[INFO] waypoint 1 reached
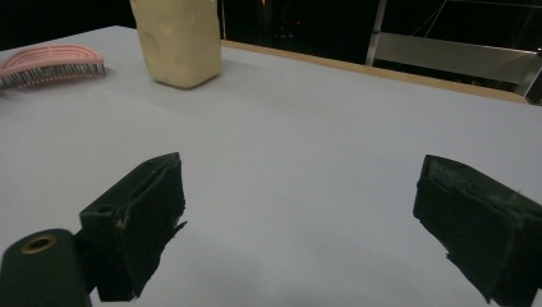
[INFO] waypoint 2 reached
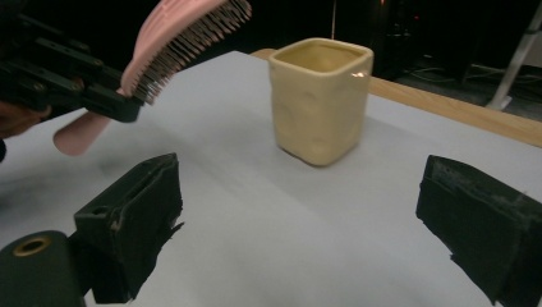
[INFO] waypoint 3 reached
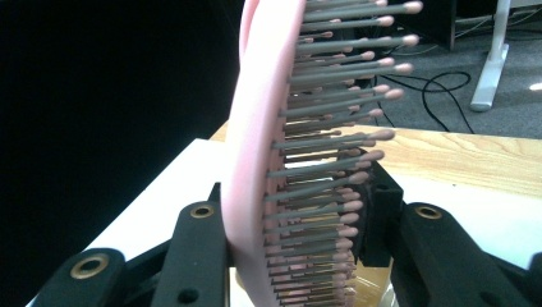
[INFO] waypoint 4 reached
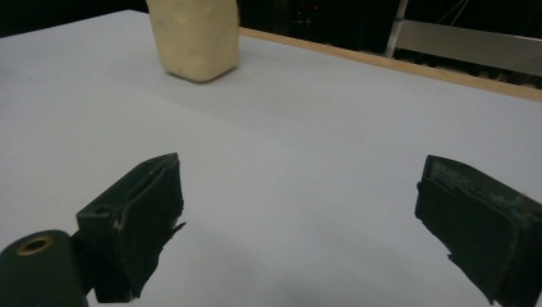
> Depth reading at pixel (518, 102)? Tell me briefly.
The camera is 0.316 m from pixel (518, 102).
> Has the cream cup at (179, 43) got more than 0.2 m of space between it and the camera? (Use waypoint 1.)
yes
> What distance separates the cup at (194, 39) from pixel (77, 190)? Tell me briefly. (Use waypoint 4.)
It comes to 0.189 m.
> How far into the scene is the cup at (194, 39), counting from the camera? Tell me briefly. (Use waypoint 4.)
Close to 0.300 m.
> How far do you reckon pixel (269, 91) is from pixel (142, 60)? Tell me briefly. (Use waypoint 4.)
Roughly 0.201 m in a straight line.
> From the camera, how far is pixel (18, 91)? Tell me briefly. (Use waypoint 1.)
Roughly 0.356 m from the viewpoint.
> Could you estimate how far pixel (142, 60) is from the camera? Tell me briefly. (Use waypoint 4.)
That's 0.394 m.
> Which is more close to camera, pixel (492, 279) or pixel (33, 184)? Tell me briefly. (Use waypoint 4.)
It looks like pixel (492, 279) is nearer.
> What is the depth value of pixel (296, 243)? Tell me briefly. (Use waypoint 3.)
Its depth is about 0.076 m.
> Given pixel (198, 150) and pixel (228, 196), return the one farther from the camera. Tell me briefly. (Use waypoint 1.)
Looks like pixel (198, 150).
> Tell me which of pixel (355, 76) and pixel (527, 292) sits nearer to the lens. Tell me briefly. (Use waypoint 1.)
The nearer one is pixel (527, 292).
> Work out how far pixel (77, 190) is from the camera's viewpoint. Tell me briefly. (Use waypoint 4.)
Somewhere near 0.205 m.
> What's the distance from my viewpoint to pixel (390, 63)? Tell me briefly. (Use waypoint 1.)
Pixel (390, 63) sits about 1.654 m away.
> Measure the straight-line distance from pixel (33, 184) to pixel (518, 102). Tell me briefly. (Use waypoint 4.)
I'd say 0.482 m.
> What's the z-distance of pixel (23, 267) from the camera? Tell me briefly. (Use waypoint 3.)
Close to 0.847 m.
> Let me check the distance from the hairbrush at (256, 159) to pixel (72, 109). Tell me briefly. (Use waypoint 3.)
Straight line: 1.036 m.
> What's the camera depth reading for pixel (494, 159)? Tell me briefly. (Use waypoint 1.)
I'd estimate 0.255 m.
